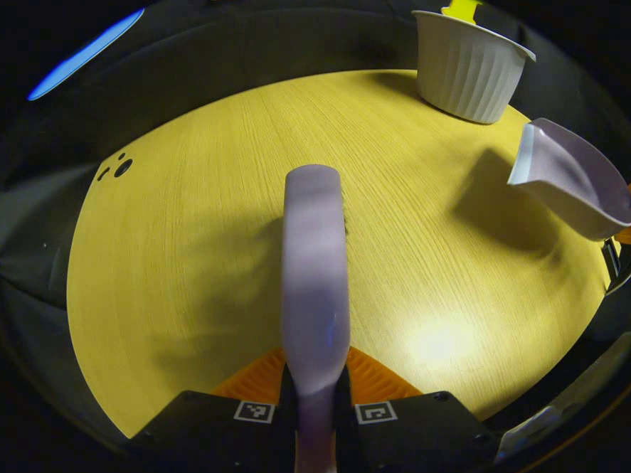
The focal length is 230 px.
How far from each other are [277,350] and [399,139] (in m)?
0.303

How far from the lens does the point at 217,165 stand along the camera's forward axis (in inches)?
10.58

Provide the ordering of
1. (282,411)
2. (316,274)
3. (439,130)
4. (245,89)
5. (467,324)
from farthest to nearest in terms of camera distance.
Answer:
(245,89) → (439,130) → (467,324) → (316,274) → (282,411)

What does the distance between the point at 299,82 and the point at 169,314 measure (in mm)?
509

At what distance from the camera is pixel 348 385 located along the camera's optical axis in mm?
86

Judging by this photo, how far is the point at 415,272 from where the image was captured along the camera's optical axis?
0.599 ft

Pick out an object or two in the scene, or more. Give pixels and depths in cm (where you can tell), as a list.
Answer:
- small lilac broom (314,267): 11.3 cm
- dustpan (573,179)
- yellow desktop (199,252): 20.9 cm
- garbage bin (472,69)

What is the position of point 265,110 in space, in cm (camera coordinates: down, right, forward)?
(-24.5, -8.4, 32.7)

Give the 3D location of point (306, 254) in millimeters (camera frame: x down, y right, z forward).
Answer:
(10, -5, 116)

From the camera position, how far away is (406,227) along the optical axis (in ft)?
0.669

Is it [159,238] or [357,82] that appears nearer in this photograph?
[159,238]

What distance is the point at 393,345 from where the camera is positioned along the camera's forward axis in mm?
155

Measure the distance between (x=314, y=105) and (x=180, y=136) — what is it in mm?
244

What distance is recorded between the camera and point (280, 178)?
0.803 ft

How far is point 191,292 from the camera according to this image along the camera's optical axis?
18.9 centimetres

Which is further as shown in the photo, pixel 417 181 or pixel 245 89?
pixel 245 89

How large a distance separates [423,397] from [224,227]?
0.742 feet

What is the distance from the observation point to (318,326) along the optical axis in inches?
3.95
